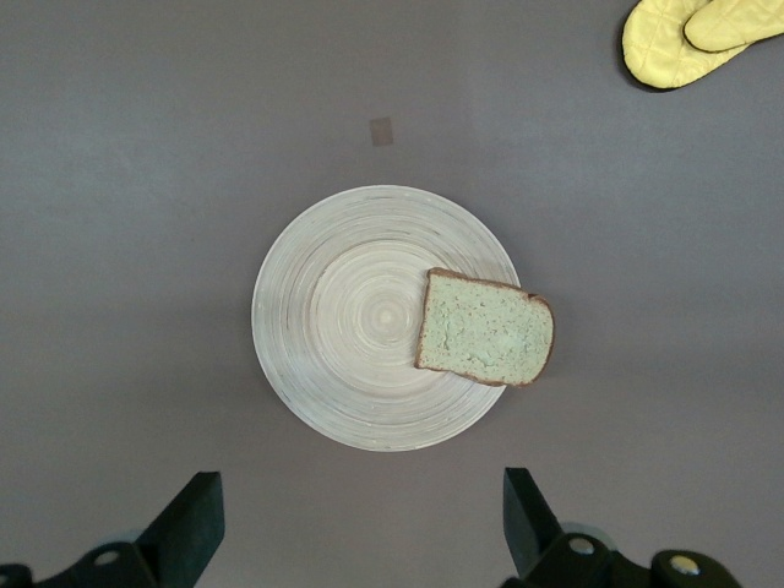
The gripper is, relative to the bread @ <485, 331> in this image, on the left.
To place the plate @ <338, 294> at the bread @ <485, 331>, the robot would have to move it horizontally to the right in the image.
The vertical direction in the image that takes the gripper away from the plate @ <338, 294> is down.
